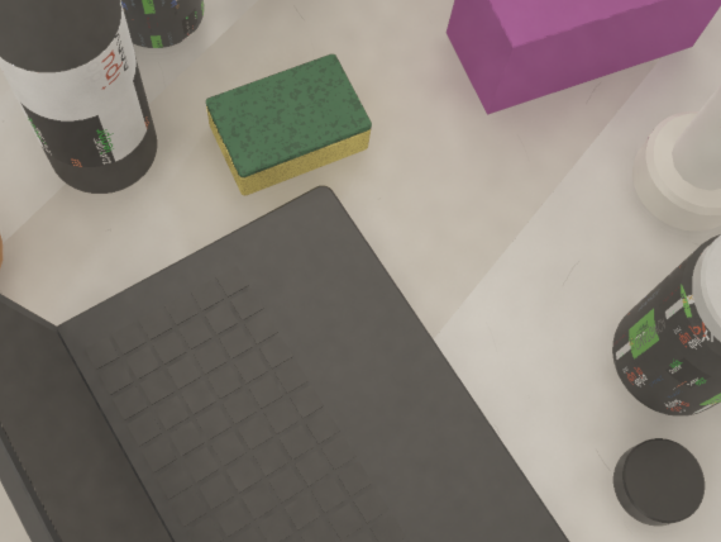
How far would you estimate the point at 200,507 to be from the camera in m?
0.56

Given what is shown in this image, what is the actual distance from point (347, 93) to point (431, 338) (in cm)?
18.0

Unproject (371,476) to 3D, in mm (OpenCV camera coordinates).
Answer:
(7, 128, 575)

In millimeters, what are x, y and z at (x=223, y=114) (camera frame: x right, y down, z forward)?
(-93, -106, 633)

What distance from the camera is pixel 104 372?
0.58m

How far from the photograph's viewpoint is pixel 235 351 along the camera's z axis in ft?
1.96

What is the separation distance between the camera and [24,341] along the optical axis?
1.654 ft

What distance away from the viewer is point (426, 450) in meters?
0.58

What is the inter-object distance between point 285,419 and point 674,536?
0.26 meters

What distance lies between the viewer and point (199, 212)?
644mm

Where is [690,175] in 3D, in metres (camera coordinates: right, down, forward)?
(0.224, -0.065, 0.633)

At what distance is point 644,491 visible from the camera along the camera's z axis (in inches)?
22.66

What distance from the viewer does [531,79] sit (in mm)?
662

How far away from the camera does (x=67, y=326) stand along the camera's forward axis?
59.5 centimetres
